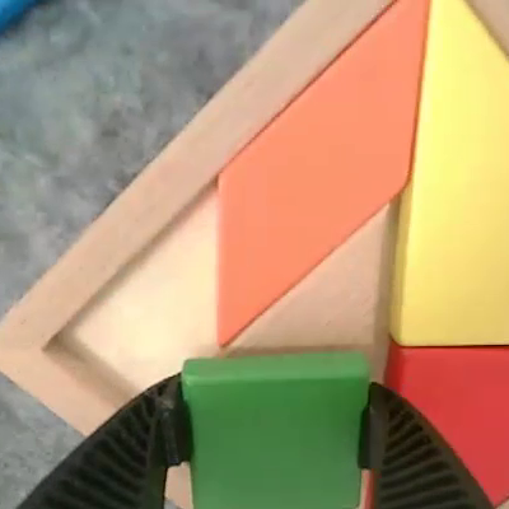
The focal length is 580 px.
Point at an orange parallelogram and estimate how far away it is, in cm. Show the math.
Pixel: (317, 167)
Endpoints: (273, 121), (369, 220)
Apparent size = sqrt((369 - 273)^2 + (220 - 121)^2) = 138 px
Real size ≈ 2.6 cm
Depth = focal length * real size / apparent size = 580 * 2.6 / 138 = 10.9 cm
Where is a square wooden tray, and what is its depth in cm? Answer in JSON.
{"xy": [113, 272], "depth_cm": 11.5}
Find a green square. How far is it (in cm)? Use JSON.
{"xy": [275, 434], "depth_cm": 11.5}
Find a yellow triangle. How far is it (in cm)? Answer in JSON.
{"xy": [502, 216], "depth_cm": 11.3}
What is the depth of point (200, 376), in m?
0.110
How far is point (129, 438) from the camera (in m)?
0.102
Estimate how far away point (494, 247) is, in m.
0.115
